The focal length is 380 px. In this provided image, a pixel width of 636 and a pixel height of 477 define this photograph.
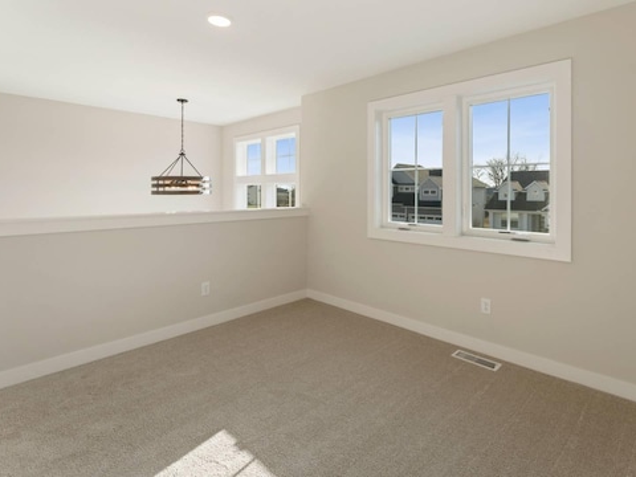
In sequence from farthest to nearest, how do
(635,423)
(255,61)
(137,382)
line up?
1. (255,61)
2. (137,382)
3. (635,423)

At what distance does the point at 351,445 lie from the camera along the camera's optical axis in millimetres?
1927

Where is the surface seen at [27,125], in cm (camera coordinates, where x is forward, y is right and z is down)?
(487, -349, -137)

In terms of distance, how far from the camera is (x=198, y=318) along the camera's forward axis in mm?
3690

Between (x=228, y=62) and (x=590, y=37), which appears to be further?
(x=228, y=62)

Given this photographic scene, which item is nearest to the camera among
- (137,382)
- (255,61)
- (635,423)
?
(635,423)

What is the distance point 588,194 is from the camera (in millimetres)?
2390

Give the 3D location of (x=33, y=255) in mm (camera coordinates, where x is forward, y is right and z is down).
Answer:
(2768, -1944, 114)

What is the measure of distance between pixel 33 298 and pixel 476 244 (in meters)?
3.28

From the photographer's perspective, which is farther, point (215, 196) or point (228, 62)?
point (215, 196)

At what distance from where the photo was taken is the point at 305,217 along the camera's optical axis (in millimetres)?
4633

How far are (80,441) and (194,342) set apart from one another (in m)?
1.33

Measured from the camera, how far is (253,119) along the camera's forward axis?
5.95m

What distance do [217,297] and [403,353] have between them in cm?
190

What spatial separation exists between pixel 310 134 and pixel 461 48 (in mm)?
2003

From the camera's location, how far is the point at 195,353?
10.2 feet

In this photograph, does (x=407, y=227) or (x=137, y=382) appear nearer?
(x=137, y=382)

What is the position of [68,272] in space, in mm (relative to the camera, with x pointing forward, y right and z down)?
(2921, -1813, 247)

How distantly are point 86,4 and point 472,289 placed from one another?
11.1 feet

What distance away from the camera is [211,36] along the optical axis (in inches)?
115

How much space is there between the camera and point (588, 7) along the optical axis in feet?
7.39

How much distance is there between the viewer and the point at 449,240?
317 centimetres

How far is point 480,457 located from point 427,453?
0.25 meters
